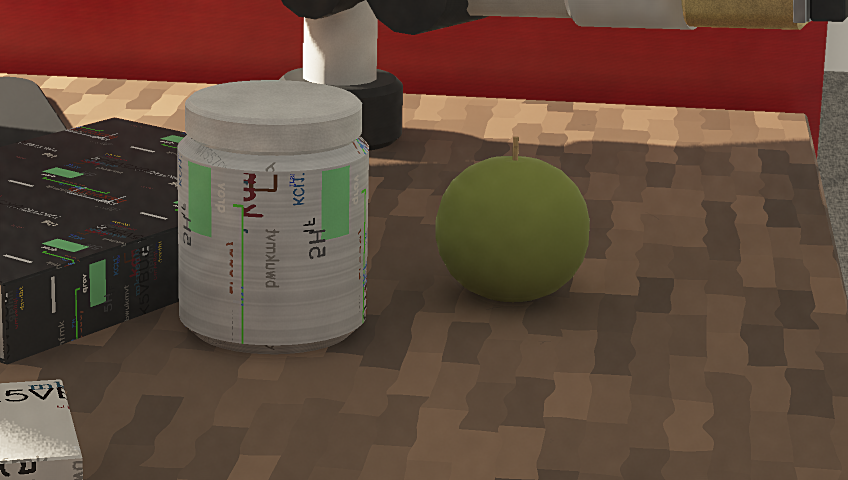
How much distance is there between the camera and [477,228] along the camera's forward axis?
0.919 m

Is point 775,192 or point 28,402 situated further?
point 775,192

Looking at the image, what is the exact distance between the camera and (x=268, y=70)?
1366 mm

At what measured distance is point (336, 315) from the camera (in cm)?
87.9

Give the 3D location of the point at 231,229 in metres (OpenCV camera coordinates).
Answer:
(-0.076, -0.004, 0.860)

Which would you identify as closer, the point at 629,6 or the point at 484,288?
the point at 484,288

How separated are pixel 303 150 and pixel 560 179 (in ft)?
0.433

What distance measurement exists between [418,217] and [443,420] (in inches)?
10.60

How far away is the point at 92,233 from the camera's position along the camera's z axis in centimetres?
91.8

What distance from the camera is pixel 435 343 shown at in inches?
35.28

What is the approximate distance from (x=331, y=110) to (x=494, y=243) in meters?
0.100

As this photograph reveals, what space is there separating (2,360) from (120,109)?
428 millimetres

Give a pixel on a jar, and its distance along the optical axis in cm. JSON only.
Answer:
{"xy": [272, 216], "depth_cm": 85.6}

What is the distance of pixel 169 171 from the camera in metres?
1.015

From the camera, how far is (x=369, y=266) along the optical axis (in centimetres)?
99.4

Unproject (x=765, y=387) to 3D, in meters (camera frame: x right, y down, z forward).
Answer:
(0.134, 0.058, 0.856)

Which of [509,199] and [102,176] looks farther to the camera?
[102,176]

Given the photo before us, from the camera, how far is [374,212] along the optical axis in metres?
1.078
